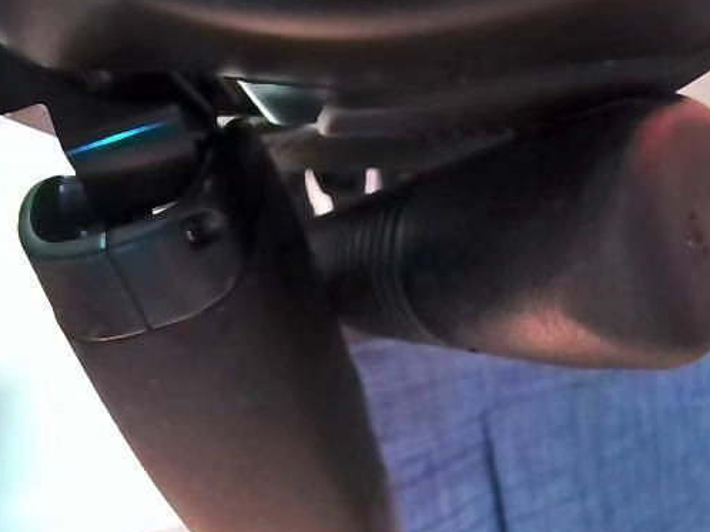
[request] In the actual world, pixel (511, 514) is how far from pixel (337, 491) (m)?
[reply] 0.211 m
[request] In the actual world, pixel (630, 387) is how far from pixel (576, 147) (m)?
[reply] 0.319 m
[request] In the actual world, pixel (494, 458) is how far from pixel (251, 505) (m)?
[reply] 0.207 m
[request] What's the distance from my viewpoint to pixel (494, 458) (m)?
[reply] 0.236 m
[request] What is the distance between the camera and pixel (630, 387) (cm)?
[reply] 30.3 cm
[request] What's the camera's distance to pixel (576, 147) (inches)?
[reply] 2.1 in
